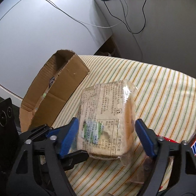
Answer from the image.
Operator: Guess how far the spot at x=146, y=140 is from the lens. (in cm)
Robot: Maybe 7.2 cm.
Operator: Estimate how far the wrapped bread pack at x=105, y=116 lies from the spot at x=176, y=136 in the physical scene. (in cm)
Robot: I get 10.6 cm.
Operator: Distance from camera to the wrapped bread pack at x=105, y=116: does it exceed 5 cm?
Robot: yes
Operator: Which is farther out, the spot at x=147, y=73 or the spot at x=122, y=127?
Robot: The spot at x=147, y=73 is further away.
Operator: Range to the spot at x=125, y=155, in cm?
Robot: 9.4 cm from the camera.
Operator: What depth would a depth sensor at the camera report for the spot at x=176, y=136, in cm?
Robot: That's 8.6 cm.
